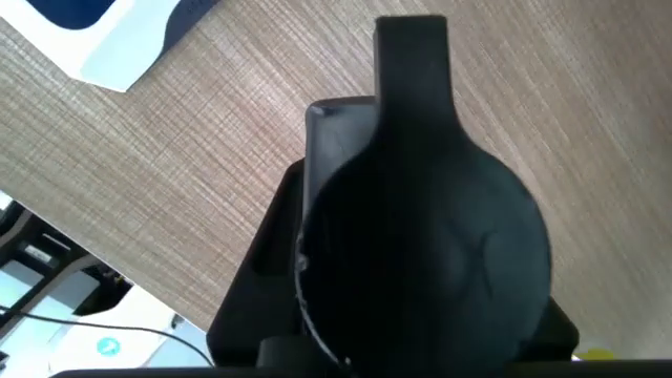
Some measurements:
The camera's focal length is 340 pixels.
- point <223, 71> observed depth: 17.0 cm
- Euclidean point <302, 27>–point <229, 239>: 11.9 cm
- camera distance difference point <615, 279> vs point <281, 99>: 7.0 cm
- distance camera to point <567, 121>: 20.9 cm
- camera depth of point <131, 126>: 16.9 cm
